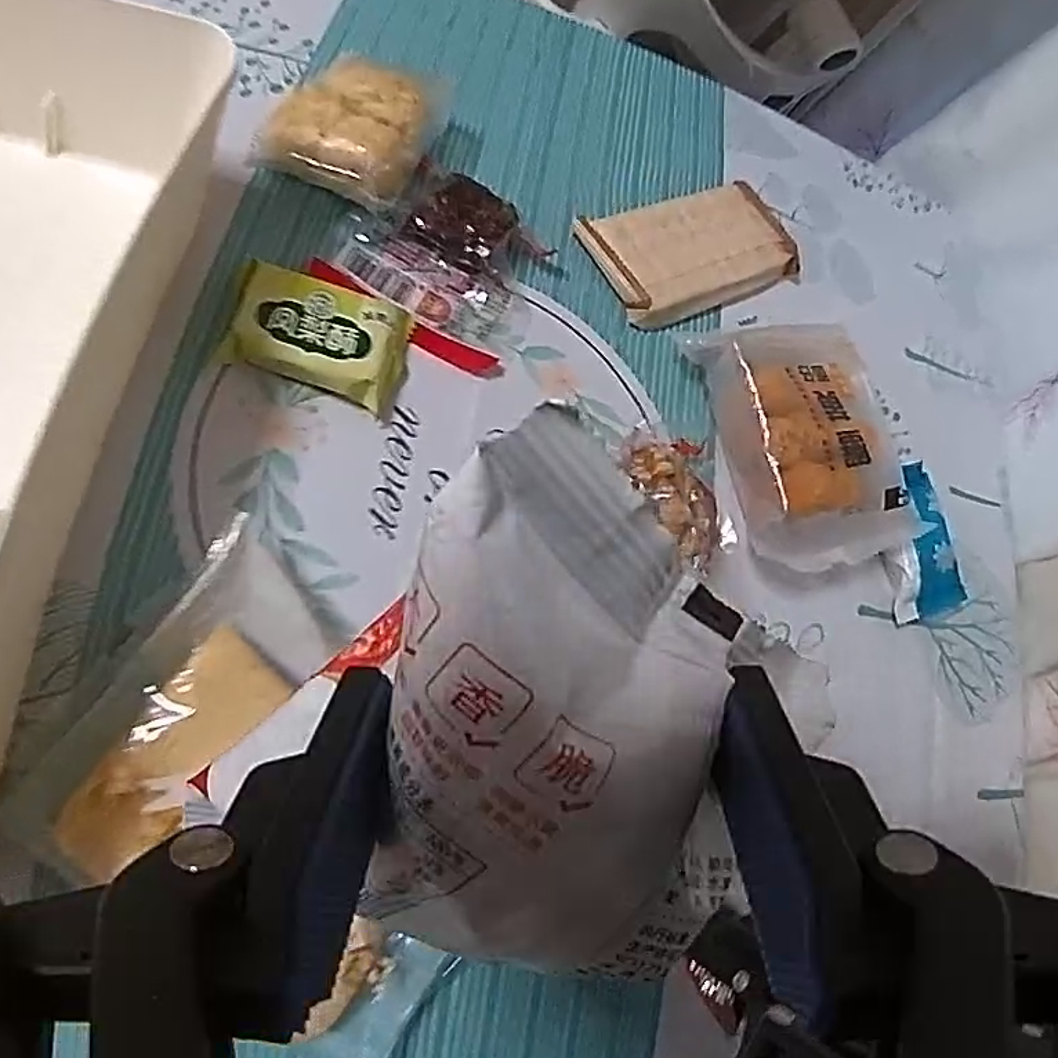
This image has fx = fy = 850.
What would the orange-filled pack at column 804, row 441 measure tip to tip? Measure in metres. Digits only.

0.108

